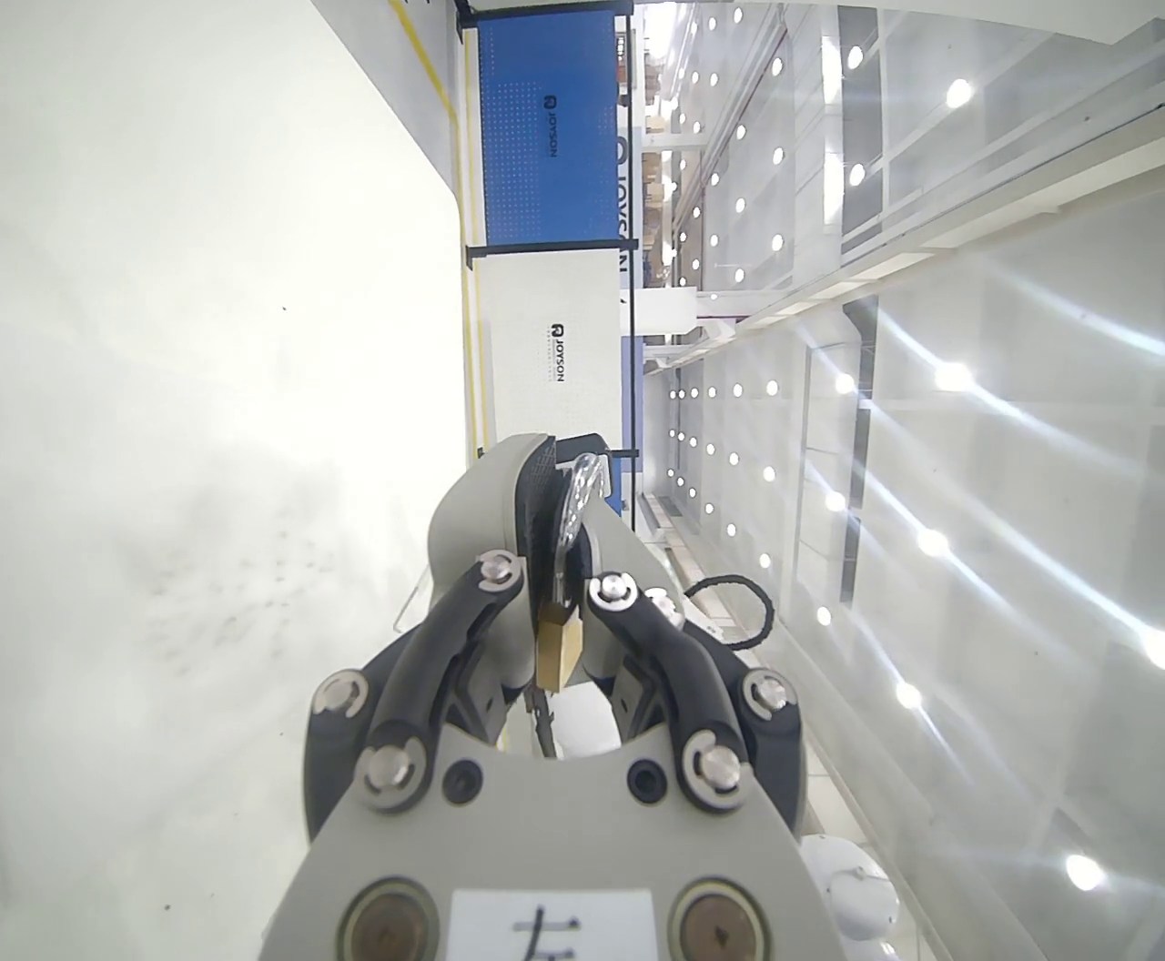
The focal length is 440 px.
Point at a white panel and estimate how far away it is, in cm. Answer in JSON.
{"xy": [547, 299], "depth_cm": 273.3}
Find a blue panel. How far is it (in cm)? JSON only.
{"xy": [547, 182], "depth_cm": 256.7}
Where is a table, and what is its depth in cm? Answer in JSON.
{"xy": [181, 272], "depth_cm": 19.3}
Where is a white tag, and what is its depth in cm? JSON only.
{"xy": [551, 924], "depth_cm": 4.6}
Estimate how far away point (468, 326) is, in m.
2.807
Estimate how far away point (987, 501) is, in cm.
320.8
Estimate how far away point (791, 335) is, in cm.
516.8
